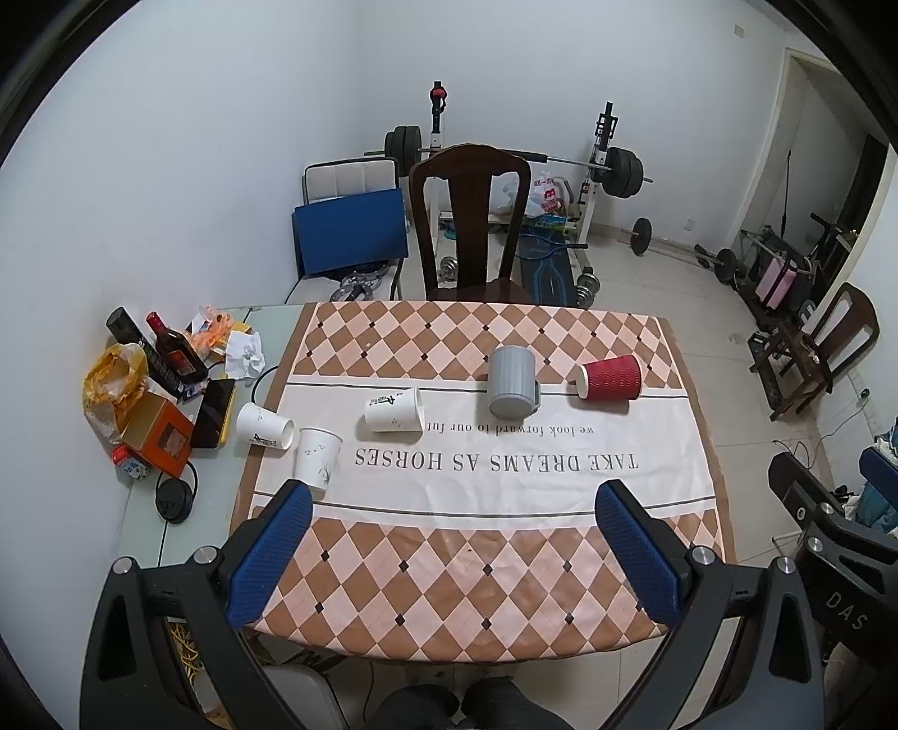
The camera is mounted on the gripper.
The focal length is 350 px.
Operator: With the camera looking straight north, which compass direction, east or west, leads from the white paper cup at 260,427 toward the grey ribbed mug?
Robot: east
Operator: Nudge the white paper cup at 260,427 a little leftward in the picture: are the grey ribbed mug and the white paper cup at 260,427 then closer together or further apart?
Robot: further apart
Operator: To set a sponge in the same half of the image as the red paper cup at 615,378, should the robot put it in the left or right half?
Robot: right
